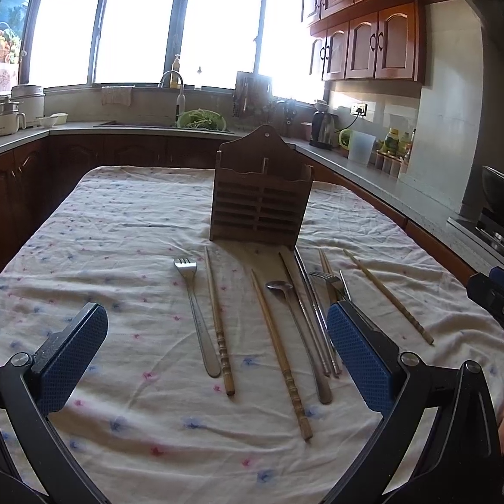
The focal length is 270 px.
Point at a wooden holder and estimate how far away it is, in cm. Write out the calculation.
Position in the image: (262, 182)
Opposite edges: (214, 180), (310, 190)
Apparent size = √((310 - 214)² + (190 - 180)²) = 97 px
Real size ≈ 14.4 cm
Distance from the camera = focal length × real size / apparent size = 270 × 14.4 / 97 = 40.1 cm
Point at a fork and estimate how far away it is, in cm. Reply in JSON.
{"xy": [186, 267], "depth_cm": 32.5}
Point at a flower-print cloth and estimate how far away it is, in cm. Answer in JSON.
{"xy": [155, 431], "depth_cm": 14.9}
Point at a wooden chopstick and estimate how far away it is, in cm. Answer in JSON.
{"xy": [303, 423], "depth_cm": 16.1}
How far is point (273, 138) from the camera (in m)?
0.412
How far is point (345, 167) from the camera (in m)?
0.954
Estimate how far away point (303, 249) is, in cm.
42.8
